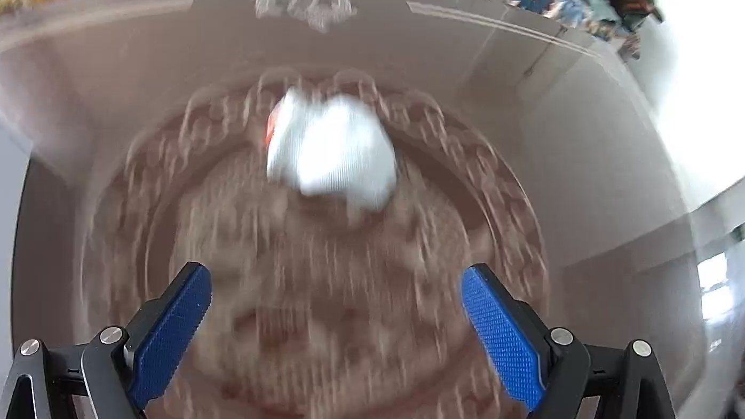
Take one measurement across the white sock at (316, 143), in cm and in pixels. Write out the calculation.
Physical size ≈ 8.2 cm
Endpoints: (271, 133), (396, 162)
Size in pixels = sqrt((396 - 271)^2 + (162 - 133)^2) = 128 px
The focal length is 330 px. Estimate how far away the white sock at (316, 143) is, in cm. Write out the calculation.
Depth = focal length * physical size / size in pixels = 330 * 8.2 / 128 = 21.1 cm
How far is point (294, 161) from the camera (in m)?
0.207
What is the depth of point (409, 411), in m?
0.177
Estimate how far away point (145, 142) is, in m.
0.231
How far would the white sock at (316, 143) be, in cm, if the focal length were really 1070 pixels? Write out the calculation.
Depth = focal length * physical size / size in pixels = 1070 * 8.2 / 128 = 68.5 cm
